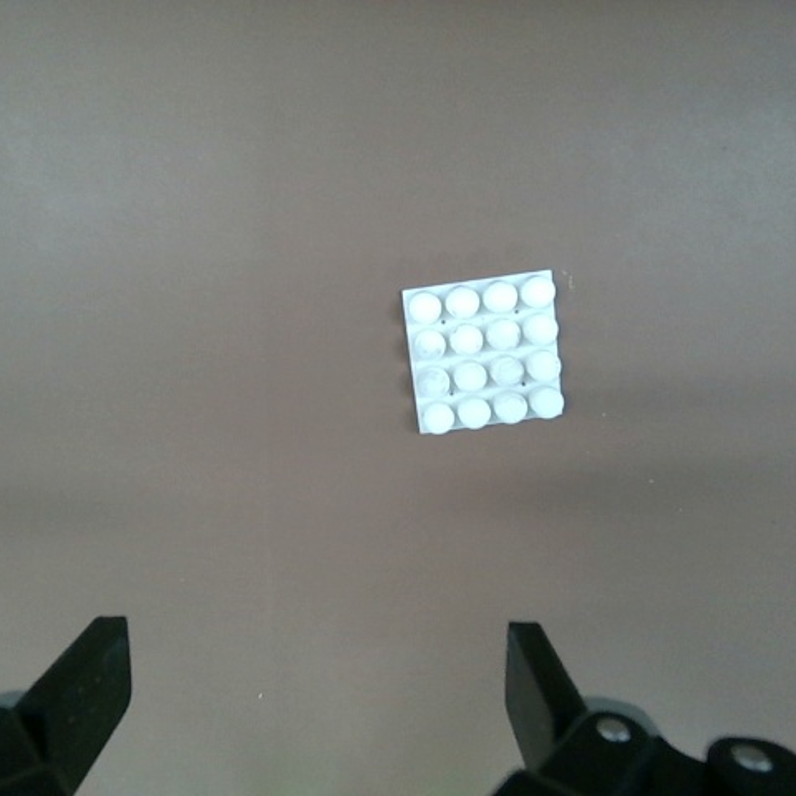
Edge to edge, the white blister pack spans 5.0 in.
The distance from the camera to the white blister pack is 21.7 in.
